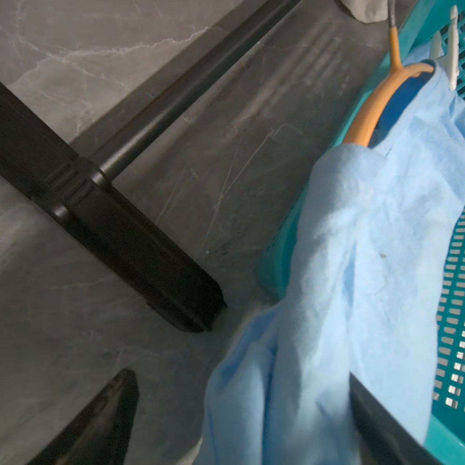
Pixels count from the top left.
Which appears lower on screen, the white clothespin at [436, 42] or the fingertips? the fingertips
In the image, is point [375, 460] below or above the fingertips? below
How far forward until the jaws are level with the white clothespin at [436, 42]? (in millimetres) 237 mm
